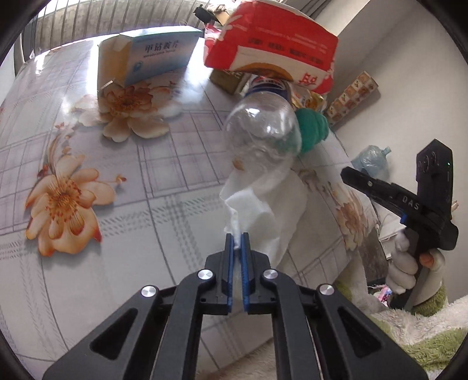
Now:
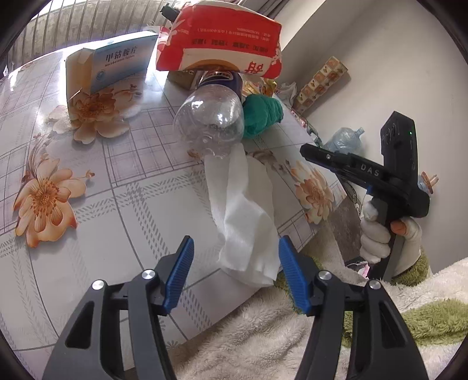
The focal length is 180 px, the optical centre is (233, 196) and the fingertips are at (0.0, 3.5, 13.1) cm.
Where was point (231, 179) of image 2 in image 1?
[279, 199]
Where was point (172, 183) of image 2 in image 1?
[218, 200]
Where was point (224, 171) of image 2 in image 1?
[273, 191]
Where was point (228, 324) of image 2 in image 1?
[262, 352]
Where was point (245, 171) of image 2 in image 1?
[292, 191]
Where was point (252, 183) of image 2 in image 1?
[298, 205]
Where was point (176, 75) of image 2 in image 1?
[220, 76]
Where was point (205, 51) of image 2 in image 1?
[260, 53]
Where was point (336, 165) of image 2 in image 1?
[378, 195]
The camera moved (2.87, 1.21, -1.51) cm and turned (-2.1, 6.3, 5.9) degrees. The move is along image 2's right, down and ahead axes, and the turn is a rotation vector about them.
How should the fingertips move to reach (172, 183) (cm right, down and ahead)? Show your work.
Same point in image 1: (218, 200)
Lens distortion: too large to triangulate
Estimated depth ≈ 16.2 cm
Right of the camera ≈ -5.8 cm
Down from the camera ≈ -1.2 cm
Offset = (right, down, depth) - fingertips = (-5.8, -1.2, 16.2) - (0.0, 3.5, 13.1) = (-5.8, -4.7, 3.1) cm
Between the fingers? no
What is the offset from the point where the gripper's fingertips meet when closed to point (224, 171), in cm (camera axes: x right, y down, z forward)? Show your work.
Same point in image 1: (273, 191)
Lens distortion: small
Corrected for the turn = (273, 191) rotated by (2.1, -6.3, -5.9) degrees = (252, 182)
Shift in x = 252 - 224 = 28 px
Pixels from centre = 252 - 233 = 19 px
Depth = (focal length * move right - pixels from centre * move ahead) / shift = (180 * 2.87 - 19 * (-1.51)) / 28 = (516.6 - (-28.69)) / 28 = 545.29 / 28 = 19.5 cm
Right of the camera = (x - centre x) * depth / focal length = (224 - 233) * 19.5 / 180 = -1.0 cm
Down from the camera = (y - centre y) * depth / focal length = (171 - 196) * 19.5 / 180 = -2.7 cm
Offset = (right, down, depth) - fingertips = (-1.0, -2.7, 19.5) - (0.0, 3.5, 13.1) = (-1.0, -6.2, 6.4) cm
Between the fingers? no
